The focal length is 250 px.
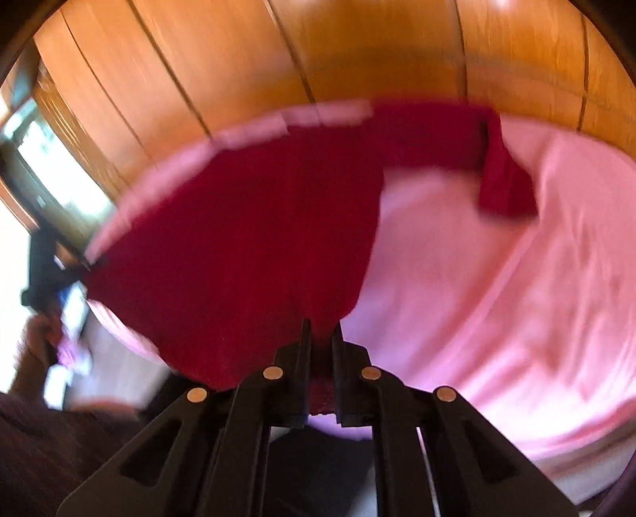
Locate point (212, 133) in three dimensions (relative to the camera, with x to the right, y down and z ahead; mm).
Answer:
(-381, -490, 731)

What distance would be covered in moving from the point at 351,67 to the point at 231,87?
0.355 m

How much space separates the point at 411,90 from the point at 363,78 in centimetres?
12.7

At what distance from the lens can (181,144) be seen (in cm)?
78.2

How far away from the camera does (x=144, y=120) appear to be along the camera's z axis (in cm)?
65.8

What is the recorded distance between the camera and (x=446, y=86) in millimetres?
435

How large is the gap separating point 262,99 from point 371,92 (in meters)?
0.318

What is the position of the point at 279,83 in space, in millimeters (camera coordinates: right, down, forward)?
(-110, -518, 540)

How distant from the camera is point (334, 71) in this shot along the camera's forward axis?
1.593 ft

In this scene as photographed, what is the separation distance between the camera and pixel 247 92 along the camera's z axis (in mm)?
573

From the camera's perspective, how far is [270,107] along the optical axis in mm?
618

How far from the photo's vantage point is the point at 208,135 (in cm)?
74.0

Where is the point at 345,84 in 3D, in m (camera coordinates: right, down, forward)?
(0.071, -0.489, 0.516)

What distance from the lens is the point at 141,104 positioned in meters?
0.581

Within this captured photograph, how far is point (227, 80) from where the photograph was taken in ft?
1.749
